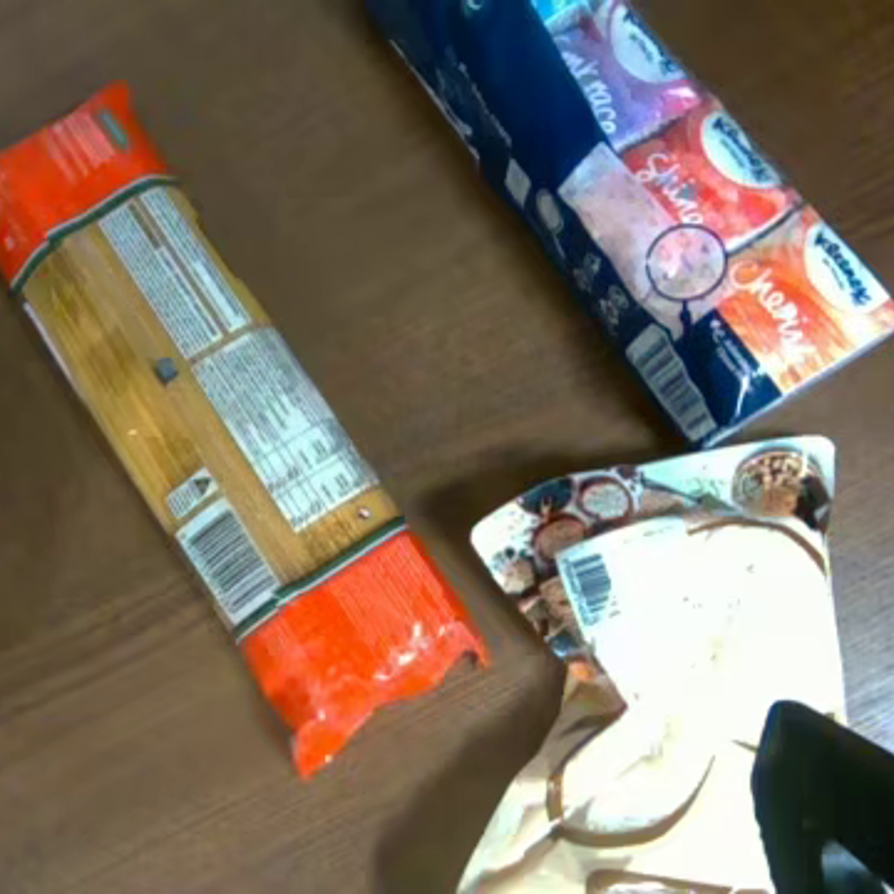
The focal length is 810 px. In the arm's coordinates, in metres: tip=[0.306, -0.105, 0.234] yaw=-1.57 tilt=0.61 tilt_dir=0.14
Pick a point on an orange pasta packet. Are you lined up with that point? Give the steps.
Orange pasta packet: pixel (341, 609)
Spot straight below the gripper: (413, 639)
Offset right in the picture: about -0.027 m
Offset up in the picture: about 0.011 m
Picture right, in the arm's axes = (cos(yaw), sin(yaw)) = (cos(-1.57), sin(-1.57)) = (0.001, -1.000)
Picture up, in the arm's axes = (-sin(yaw), cos(yaw)) = (1.000, 0.001)
Move = offset right * picture right + offset up * picture up = -0.027 * (0.001, -1.000) + 0.011 * (1.000, 0.001) = (0.011, 0.027) m
Goal = tip + move = (0.306, -0.105) + (0.011, 0.027) = (0.317, -0.078) m
Distance to move = sqrt(0.011^2 + 0.027^2) = 0.029 m
Lined up (within 0.02 m)? 0.029 >= 0.02, so no
